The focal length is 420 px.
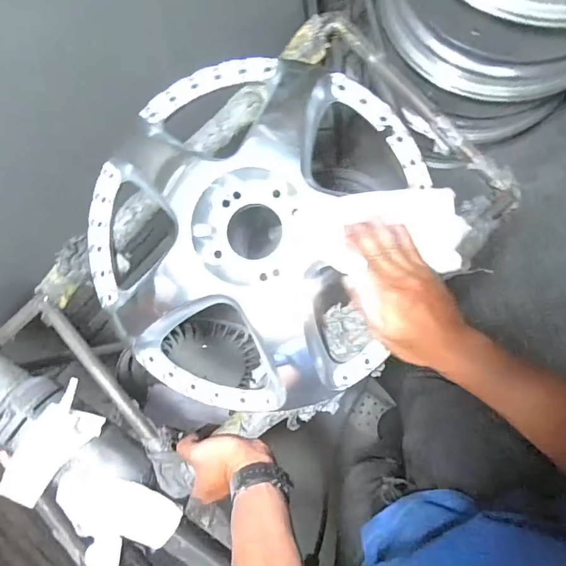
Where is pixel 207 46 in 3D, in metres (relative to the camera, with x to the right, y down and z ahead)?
(-0.144, -0.450, 0.806)

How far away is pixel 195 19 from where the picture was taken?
774 mm

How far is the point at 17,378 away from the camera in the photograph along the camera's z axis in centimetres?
54.4

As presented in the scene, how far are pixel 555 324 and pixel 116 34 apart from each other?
4.011 ft

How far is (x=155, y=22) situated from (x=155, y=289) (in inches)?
18.94

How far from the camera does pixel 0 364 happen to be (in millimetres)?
543

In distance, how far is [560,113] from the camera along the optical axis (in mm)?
1133

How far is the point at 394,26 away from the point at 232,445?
2.652 ft

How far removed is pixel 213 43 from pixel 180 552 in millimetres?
838

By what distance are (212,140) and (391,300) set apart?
0.326 meters

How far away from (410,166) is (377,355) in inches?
9.17

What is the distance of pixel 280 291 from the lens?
0.546 metres

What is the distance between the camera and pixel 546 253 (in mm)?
1117

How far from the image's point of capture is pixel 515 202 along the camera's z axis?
0.516m

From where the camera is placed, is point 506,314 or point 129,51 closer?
point 129,51

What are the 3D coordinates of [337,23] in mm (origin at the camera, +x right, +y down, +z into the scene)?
(70, -332, 542)

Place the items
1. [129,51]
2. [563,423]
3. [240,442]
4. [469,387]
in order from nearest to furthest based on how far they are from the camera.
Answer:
1. [563,423]
2. [469,387]
3. [240,442]
4. [129,51]

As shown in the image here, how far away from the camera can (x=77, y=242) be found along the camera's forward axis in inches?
22.71

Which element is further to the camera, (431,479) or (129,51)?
(129,51)

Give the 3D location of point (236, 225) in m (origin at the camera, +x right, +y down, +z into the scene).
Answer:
(-0.059, -0.072, 0.530)

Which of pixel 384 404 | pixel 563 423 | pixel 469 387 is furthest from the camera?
pixel 384 404

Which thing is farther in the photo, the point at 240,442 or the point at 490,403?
the point at 240,442

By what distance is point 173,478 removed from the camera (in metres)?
0.547
